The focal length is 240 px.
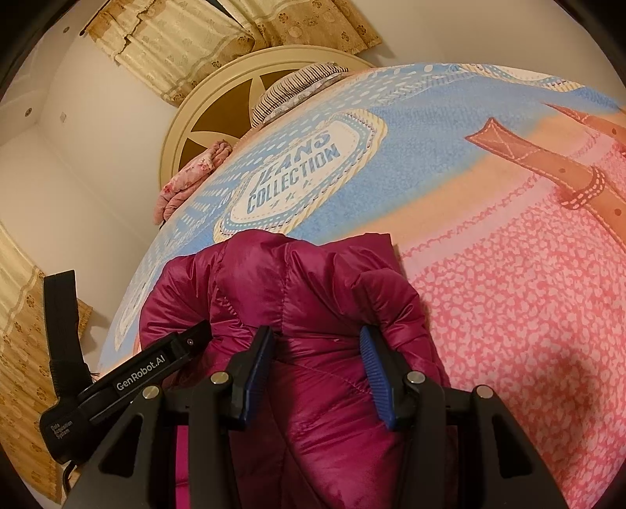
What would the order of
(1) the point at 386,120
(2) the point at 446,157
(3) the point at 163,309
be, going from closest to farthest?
(3) the point at 163,309 → (2) the point at 446,157 → (1) the point at 386,120

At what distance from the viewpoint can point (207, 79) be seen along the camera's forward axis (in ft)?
3.557

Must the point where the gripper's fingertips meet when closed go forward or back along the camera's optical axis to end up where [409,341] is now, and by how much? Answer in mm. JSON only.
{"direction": "back", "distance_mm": 29}

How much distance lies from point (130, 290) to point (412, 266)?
3.292 feet

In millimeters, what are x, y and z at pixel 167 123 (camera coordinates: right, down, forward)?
(-1086, -1072, 1282)

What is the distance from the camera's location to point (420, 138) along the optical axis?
208 mm

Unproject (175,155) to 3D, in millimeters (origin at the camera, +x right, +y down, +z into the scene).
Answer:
(-1023, -842, 1412)

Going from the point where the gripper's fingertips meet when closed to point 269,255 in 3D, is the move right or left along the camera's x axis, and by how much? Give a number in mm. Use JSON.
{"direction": "left", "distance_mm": 25}

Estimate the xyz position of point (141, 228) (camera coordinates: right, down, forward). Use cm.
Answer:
(-163.3, -39.1, 181.5)

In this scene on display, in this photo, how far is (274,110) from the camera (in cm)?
107.2

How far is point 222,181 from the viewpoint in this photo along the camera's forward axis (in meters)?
0.712

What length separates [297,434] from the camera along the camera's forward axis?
0.095 m

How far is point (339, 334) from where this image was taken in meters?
0.117

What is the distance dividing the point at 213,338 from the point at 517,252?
195mm

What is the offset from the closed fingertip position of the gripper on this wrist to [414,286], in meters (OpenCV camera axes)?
(0.061, -0.026, 0.012)

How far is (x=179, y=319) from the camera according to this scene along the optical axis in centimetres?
13.6

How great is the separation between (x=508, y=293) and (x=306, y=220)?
0.197 metres

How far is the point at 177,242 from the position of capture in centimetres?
55.8

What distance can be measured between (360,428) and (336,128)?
41.2 cm

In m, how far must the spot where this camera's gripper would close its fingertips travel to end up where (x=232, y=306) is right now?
0.051

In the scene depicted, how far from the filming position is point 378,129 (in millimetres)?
270

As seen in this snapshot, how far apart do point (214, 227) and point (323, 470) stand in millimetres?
422

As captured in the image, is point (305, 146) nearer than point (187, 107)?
Yes

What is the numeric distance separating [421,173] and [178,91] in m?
1.809

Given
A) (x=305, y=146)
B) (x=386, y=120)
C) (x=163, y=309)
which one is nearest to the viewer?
(x=163, y=309)

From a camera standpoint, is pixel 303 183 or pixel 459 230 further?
pixel 303 183

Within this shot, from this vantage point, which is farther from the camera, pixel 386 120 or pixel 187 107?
pixel 187 107
